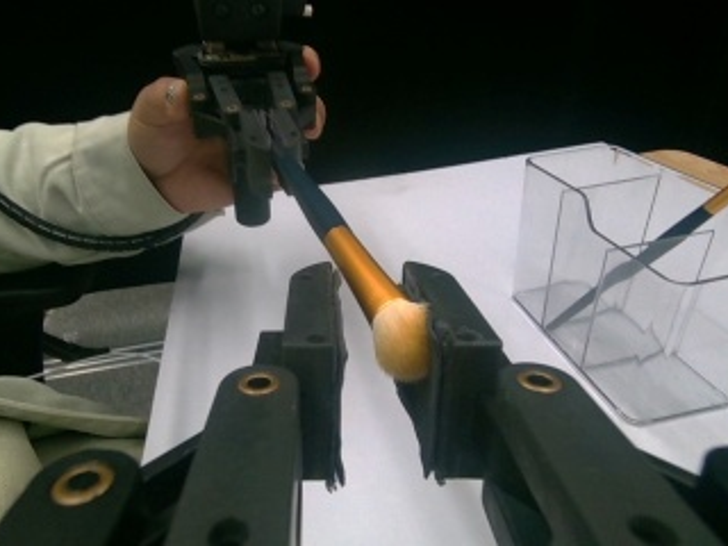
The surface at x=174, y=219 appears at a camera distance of 350 millimeters.
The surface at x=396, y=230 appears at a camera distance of 459 millimeters.
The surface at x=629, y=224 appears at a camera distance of 299 millimeters.
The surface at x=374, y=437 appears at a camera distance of 260 millimeters.
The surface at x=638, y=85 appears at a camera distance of 1159 millimeters.
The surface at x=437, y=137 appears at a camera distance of 1099 millimeters.
